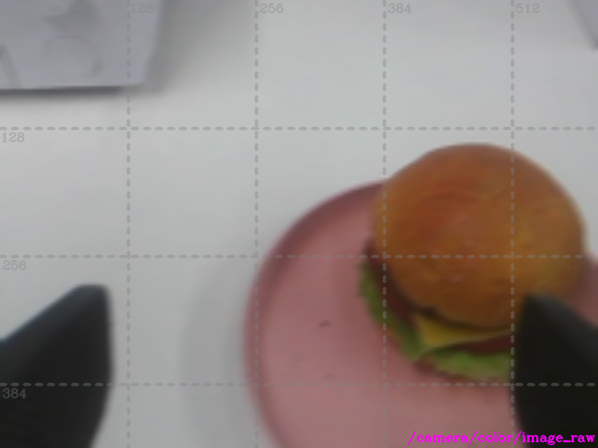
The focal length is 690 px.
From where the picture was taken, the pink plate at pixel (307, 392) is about 36.7 cm away.
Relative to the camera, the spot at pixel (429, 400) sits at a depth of 36.4 cm.
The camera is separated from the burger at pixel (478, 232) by 31.7 cm.
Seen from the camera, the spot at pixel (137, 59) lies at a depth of 48.1 cm.
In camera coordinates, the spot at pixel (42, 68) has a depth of 48.2 cm.
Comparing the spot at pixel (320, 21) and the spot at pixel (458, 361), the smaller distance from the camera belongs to the spot at pixel (458, 361).
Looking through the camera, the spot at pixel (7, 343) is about 9.5 cm away.
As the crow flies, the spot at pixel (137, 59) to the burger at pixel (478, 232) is 28.3 cm.
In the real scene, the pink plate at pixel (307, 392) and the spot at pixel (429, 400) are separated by 6.2 cm, point to point.
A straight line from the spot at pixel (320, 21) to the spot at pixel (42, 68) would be 22.8 cm long.
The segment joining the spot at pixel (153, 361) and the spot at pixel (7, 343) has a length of 29.6 cm.
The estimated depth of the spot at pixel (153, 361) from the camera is 38.3 cm.
